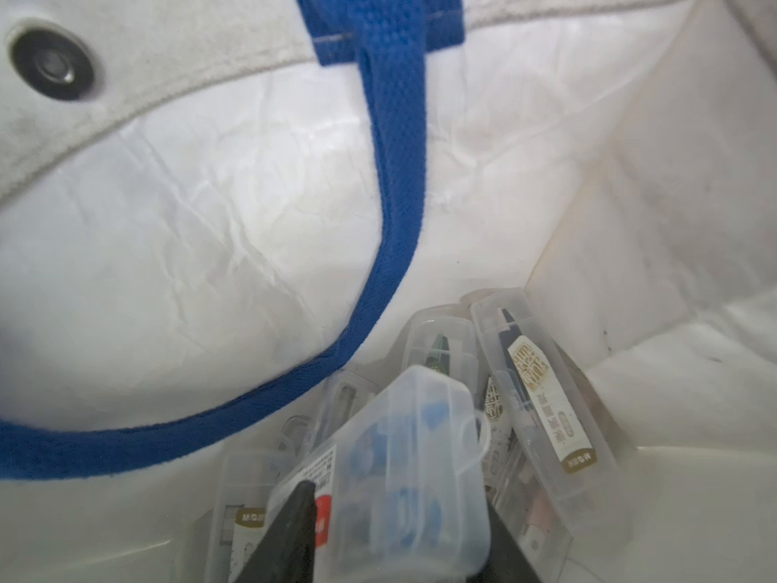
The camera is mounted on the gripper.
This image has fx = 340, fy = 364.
Say how the jaws should travel, in their own frame, to arrive at the blue strap at pixel (398,186). I need it in centimeters. Positive means right and down and forward. [0.4, -6.8, 5.9]
